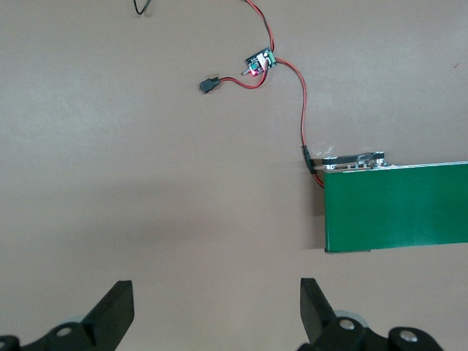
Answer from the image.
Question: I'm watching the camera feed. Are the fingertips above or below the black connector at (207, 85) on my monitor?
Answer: below

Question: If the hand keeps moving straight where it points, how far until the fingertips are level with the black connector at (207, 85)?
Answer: 38.4 centimetres

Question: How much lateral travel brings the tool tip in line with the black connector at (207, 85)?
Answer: 4.5 centimetres left

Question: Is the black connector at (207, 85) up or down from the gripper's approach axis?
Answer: up

